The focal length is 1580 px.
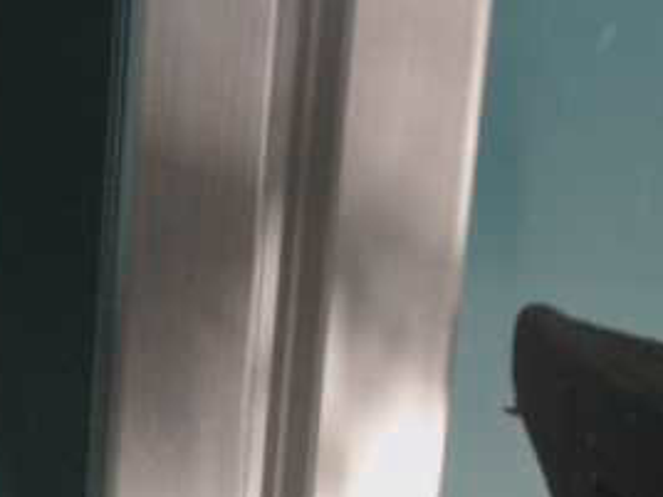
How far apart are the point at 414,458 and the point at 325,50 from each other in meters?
0.037

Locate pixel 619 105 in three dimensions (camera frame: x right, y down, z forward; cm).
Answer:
(3.5, -1.8, 19.6)

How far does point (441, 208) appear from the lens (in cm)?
13.8

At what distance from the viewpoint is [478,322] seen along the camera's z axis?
199mm

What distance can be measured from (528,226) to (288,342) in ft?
0.206

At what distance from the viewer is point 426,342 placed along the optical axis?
0.140m

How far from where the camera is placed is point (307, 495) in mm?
141

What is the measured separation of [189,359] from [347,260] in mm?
17

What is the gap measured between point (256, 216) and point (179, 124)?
0.035ft

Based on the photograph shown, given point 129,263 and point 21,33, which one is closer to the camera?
point 129,263

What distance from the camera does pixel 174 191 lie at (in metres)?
0.136

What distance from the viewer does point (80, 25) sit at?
0.184 m

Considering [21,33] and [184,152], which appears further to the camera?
[21,33]

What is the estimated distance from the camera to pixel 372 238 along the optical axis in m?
0.138

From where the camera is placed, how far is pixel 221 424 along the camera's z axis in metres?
0.141

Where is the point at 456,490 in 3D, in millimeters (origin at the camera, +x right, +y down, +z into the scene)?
(16, 31, 203)

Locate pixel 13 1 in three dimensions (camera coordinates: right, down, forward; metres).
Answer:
(-0.037, -0.029, 0.183)

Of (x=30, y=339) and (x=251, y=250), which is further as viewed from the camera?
(x=30, y=339)

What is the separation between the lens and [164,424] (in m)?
0.140

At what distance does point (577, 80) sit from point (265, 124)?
2.71 inches

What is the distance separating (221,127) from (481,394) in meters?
0.076
